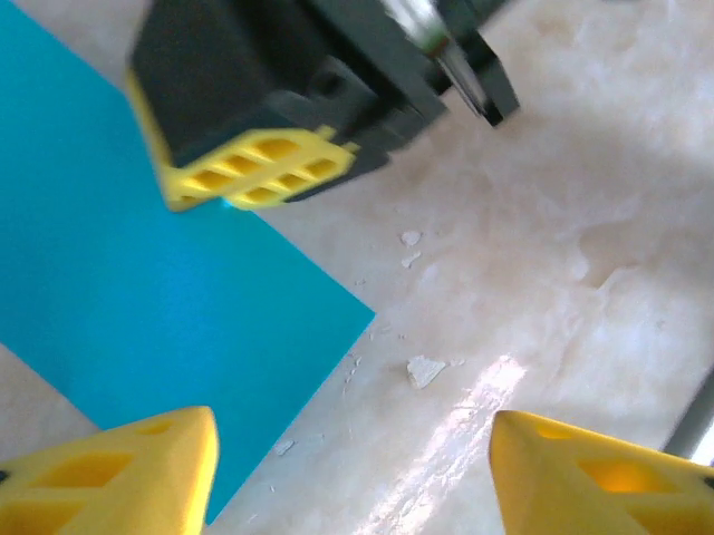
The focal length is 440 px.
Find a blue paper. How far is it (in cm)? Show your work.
Position in the image: (150, 311)
Edges: (21, 358), (160, 198)
Size in pixels = √((160 - 21)² + (358 - 198)²) = 212 px
True size ≈ 7.6 cm
Distance = focal length · true size / size in pixels = 440 · 7.6 / 212 = 15.8 cm
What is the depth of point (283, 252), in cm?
17.8
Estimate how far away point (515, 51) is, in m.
0.232
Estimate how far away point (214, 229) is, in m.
0.175
